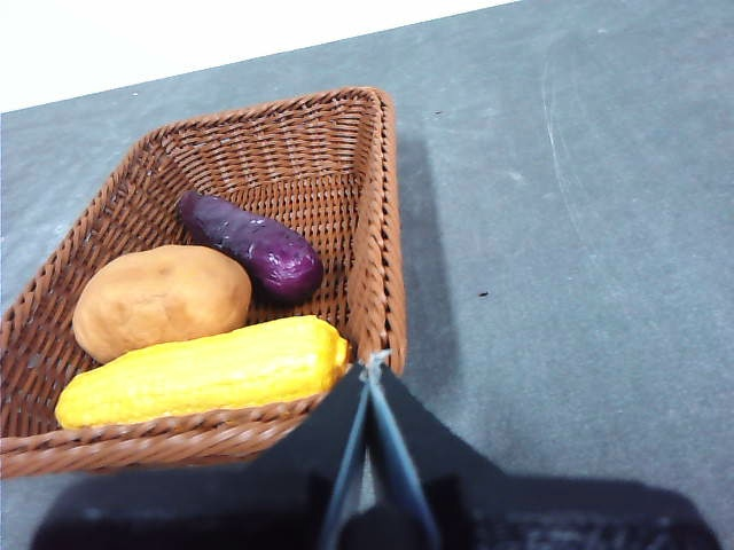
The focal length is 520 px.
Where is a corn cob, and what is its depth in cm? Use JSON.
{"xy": [208, 368], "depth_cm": 21.7}
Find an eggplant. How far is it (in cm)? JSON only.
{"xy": [251, 243], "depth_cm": 27.7}
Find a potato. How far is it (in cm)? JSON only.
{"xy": [161, 300], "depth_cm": 23.5}
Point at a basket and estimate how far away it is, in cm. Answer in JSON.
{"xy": [372, 217], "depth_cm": 26.4}
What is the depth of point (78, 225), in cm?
30.9
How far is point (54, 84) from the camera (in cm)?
70.9
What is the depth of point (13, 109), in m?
0.730
